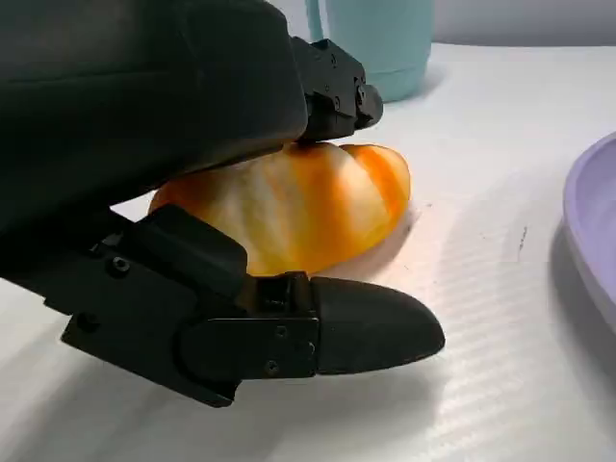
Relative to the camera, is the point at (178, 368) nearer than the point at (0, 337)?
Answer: yes
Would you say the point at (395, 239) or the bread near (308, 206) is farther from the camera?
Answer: point at (395, 239)
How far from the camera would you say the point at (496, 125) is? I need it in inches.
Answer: 9.0
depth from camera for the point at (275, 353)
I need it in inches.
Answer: 3.3
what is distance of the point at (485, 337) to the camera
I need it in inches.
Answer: 4.6
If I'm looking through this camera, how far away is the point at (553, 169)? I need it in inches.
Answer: 7.2
